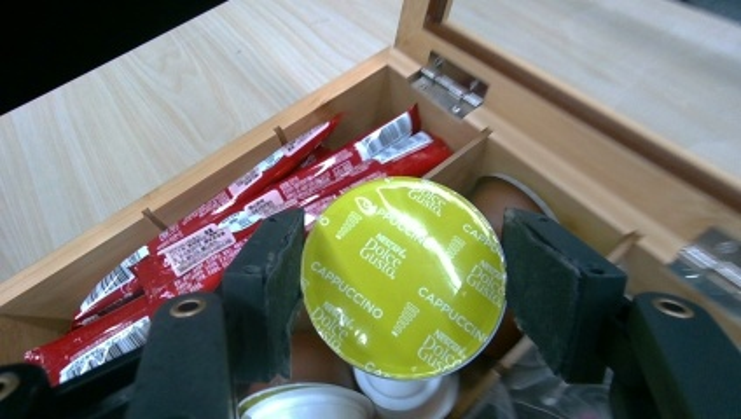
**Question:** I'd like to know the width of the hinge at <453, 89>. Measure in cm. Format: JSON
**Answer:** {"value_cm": 1.9}

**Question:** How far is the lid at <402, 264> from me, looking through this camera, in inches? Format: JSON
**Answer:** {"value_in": 3.3}

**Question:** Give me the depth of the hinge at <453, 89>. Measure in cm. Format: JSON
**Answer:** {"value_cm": 18.4}

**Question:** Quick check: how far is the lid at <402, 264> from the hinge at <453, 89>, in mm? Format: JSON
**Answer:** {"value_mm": 127}

